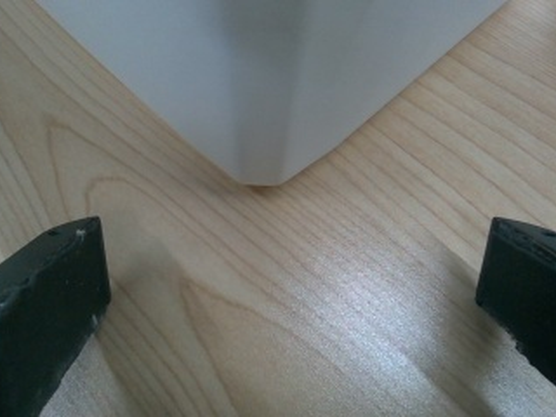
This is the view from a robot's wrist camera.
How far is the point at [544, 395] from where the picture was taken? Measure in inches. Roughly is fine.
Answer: 4 inches
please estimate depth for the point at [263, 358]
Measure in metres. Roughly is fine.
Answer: 0.09 metres
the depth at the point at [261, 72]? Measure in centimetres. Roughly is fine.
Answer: 6 centimetres
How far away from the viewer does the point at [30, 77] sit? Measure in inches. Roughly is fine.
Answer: 5 inches
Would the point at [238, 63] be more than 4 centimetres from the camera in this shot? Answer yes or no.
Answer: yes
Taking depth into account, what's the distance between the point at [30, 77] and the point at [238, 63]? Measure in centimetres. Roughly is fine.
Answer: 11 centimetres
